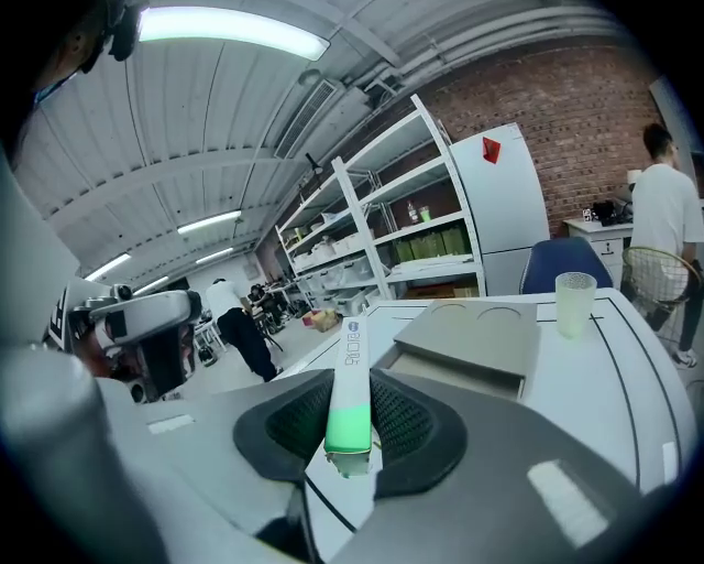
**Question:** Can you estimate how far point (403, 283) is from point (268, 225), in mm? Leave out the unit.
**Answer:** 4186

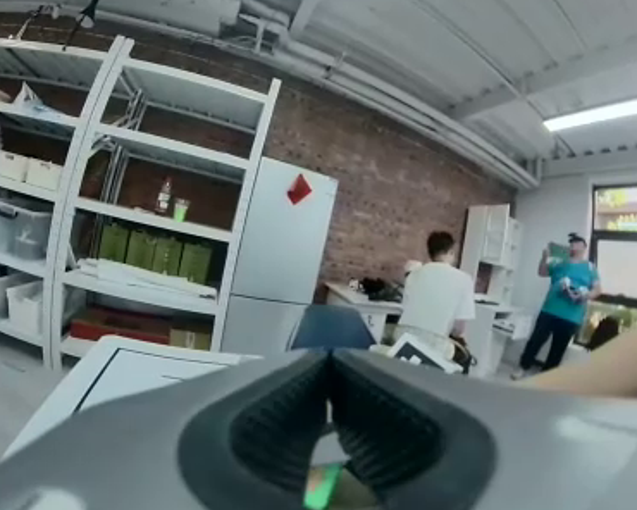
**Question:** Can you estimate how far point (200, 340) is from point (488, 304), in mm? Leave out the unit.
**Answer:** 3137

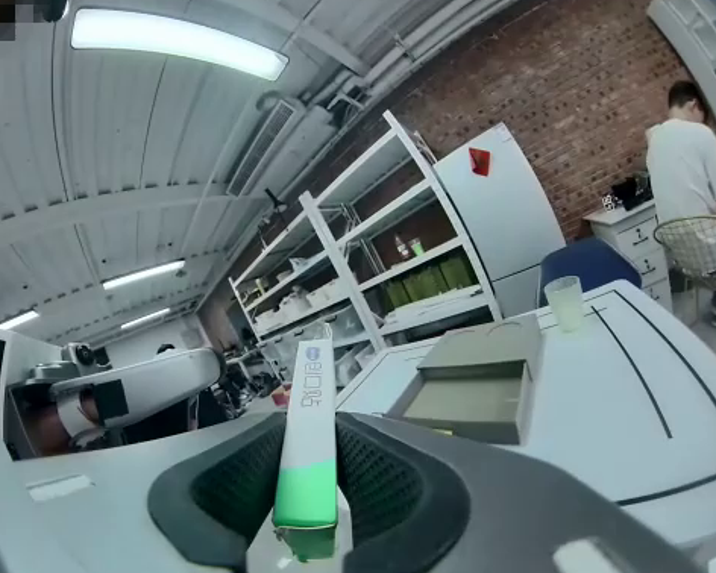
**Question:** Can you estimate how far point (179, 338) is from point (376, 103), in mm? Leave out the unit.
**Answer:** 5993

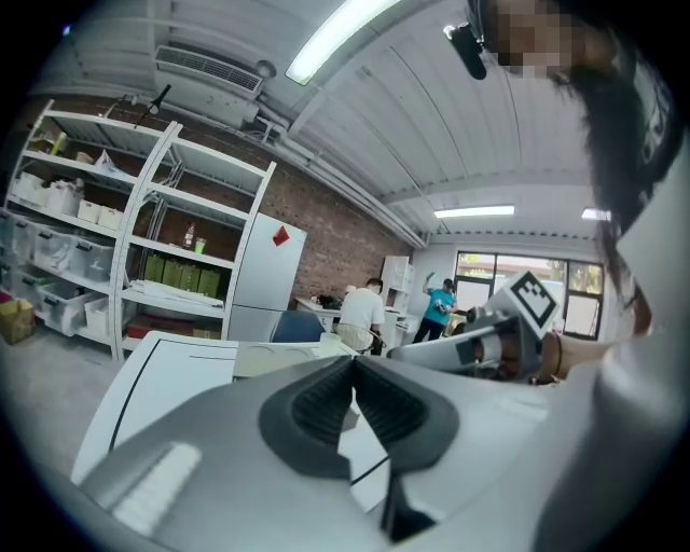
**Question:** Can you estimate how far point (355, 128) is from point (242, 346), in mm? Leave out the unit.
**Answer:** 2335

